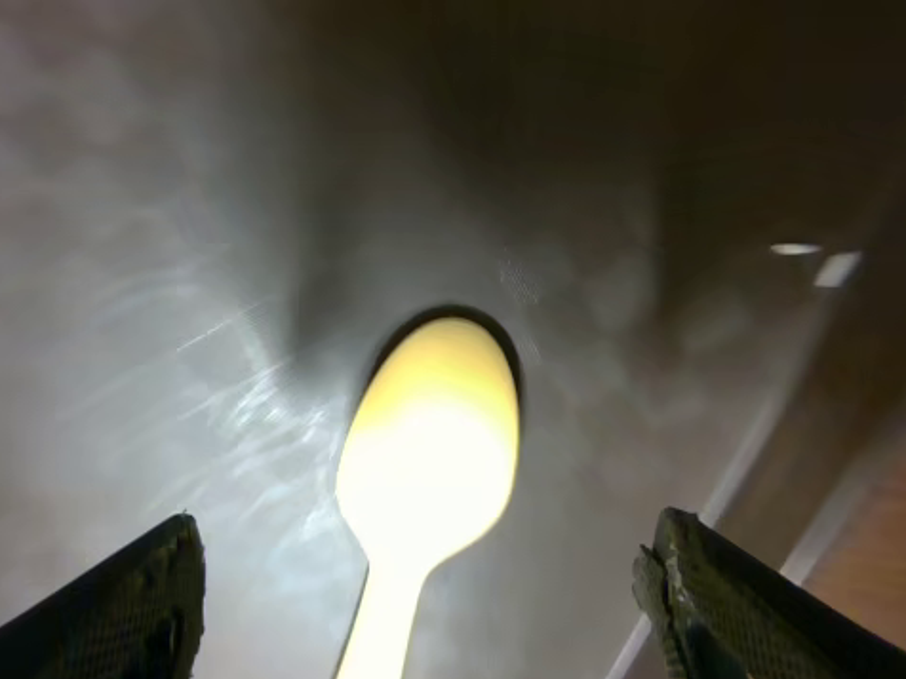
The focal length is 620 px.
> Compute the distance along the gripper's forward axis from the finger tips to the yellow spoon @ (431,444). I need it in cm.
Approximately 2.6cm.
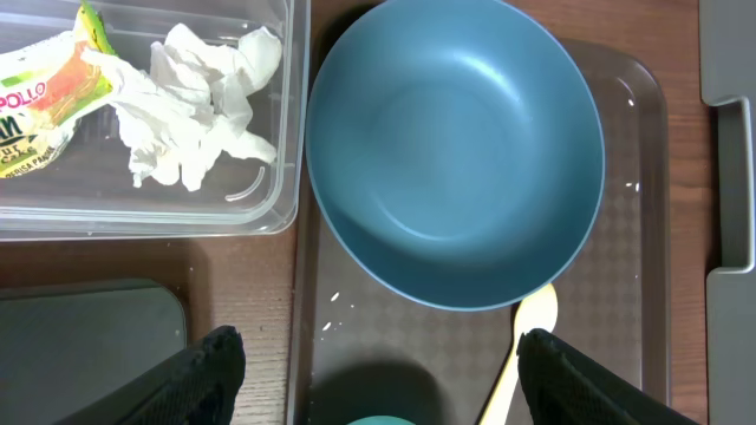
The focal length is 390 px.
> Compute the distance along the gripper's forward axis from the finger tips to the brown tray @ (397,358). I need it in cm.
Approximately 12.4cm.
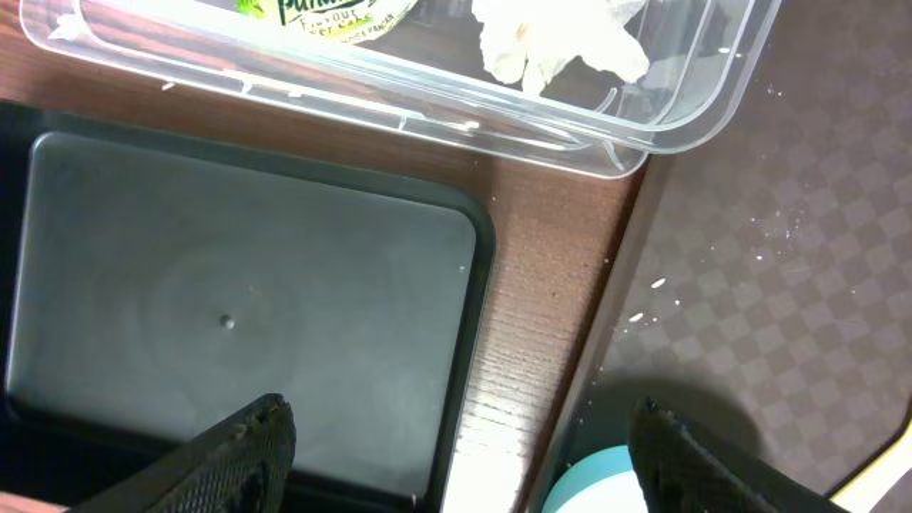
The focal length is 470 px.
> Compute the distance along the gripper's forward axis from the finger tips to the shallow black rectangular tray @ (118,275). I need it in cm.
Approximately 15.3cm.
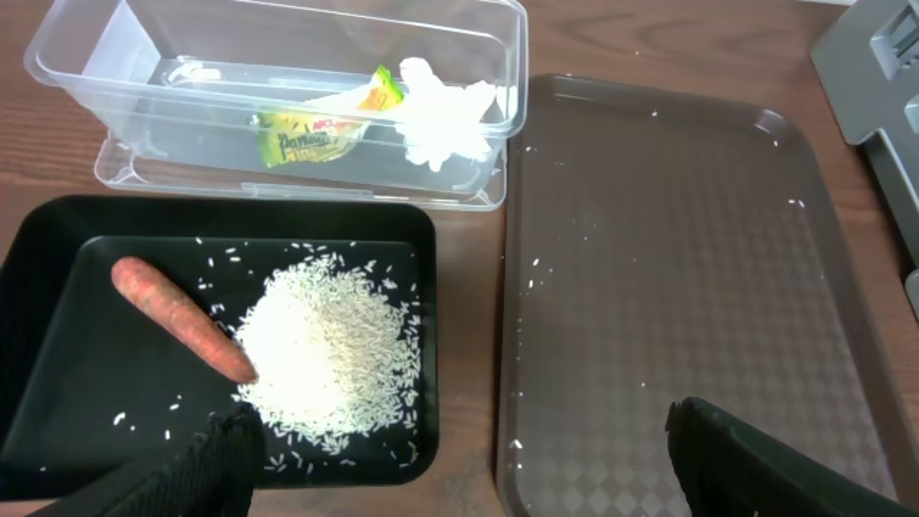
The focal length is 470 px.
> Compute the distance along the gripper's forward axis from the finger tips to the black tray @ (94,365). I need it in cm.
Approximately 17.1cm.
